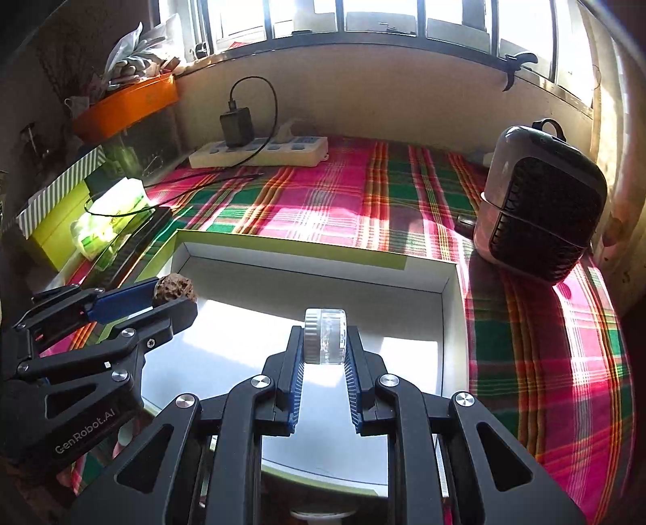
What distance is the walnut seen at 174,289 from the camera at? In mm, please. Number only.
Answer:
126
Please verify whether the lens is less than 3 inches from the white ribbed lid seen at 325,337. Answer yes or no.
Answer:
no
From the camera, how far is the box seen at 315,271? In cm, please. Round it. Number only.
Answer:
20
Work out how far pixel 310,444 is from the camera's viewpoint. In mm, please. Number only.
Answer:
118
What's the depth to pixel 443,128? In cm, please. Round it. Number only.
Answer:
36
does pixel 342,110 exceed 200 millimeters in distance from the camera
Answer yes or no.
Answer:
yes
